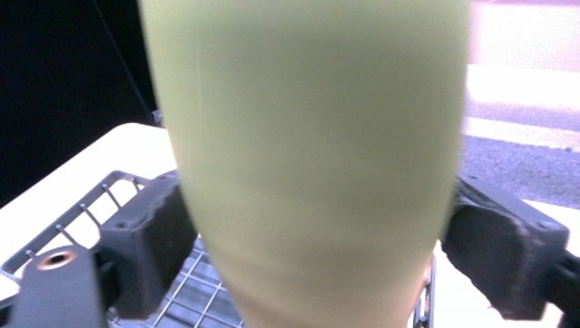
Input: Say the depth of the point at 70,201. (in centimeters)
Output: 36.5
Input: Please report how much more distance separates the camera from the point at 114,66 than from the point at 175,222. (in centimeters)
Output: 104.1
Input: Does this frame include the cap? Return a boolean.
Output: False
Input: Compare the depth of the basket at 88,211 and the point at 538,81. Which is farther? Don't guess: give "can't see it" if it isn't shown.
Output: point at 538,81
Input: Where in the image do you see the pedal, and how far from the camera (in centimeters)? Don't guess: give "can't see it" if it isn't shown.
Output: can't see it
